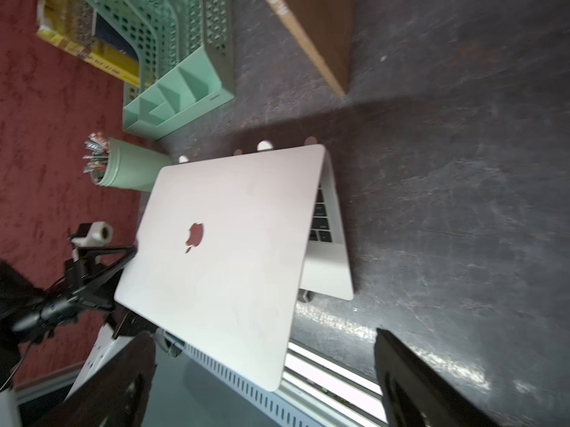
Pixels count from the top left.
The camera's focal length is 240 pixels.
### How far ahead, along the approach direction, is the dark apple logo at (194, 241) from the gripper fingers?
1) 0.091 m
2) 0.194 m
2) 0.194 m

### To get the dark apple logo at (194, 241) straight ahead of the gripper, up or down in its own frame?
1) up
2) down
2) down

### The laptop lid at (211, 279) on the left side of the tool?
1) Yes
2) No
1) Yes

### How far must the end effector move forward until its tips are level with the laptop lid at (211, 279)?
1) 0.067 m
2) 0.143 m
2) 0.143 m

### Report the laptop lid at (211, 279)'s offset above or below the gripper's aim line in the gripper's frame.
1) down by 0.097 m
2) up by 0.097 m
1) down by 0.097 m

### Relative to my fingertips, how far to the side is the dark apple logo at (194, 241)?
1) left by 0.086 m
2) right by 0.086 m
1) left by 0.086 m

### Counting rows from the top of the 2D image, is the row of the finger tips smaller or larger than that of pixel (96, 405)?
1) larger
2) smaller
2) smaller

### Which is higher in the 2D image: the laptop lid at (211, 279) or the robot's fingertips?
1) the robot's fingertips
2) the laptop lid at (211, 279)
2) the laptop lid at (211, 279)

